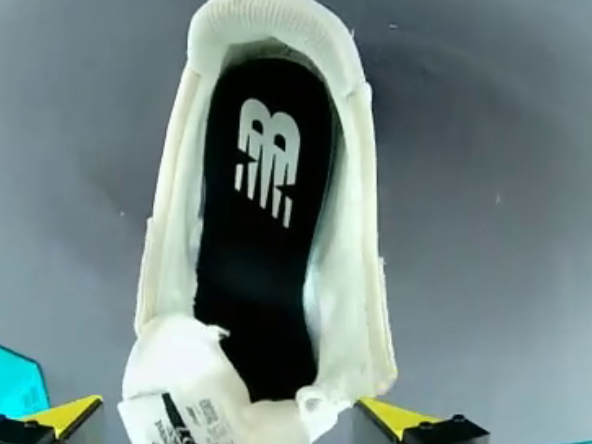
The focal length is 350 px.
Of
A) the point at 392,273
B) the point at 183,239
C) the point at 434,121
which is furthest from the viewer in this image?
the point at 392,273

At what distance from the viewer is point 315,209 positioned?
16.5 cm

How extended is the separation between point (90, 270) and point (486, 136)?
0.286 meters

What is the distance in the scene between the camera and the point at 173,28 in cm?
17.9

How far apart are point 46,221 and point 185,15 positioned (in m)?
0.177

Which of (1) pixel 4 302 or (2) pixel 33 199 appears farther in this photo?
(1) pixel 4 302

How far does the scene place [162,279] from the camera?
4.34 inches

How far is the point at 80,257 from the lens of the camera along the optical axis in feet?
0.702

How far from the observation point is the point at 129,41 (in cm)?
18.0

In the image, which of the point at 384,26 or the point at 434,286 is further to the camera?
the point at 434,286

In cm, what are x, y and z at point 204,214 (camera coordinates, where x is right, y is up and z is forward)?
(-4.5, 0.4, 16.8)

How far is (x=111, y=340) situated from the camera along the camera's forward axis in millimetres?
230

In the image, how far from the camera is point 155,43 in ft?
0.594

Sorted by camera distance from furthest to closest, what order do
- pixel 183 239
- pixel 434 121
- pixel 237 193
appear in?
pixel 434 121 > pixel 237 193 > pixel 183 239

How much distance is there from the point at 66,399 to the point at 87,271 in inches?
6.24

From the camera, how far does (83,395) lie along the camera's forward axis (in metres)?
0.246

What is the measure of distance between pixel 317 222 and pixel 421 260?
8.5 cm

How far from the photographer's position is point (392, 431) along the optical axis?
79mm

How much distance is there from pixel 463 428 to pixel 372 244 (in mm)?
67

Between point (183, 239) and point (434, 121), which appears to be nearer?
point (183, 239)

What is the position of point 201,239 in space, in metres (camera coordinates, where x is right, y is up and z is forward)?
(-0.048, -0.008, 0.170)

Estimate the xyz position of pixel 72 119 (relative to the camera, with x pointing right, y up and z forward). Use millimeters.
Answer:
(-146, 76, 191)

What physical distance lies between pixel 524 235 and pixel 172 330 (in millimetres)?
228
